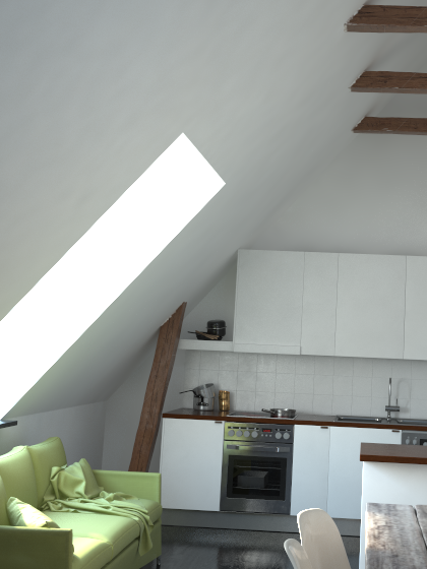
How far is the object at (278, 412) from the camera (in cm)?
793.4
